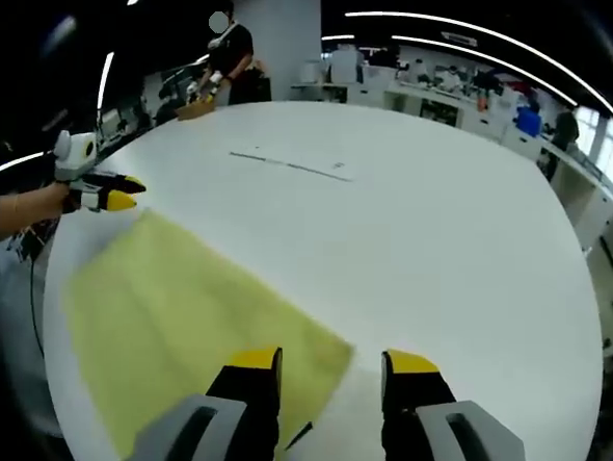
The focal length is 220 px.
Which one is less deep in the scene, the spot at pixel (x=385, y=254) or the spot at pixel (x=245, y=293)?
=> The spot at pixel (x=245, y=293), it seems.
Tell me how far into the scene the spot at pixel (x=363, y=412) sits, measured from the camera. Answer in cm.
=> It's about 10.2 cm away.
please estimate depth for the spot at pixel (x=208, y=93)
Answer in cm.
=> Around 110.1 cm.
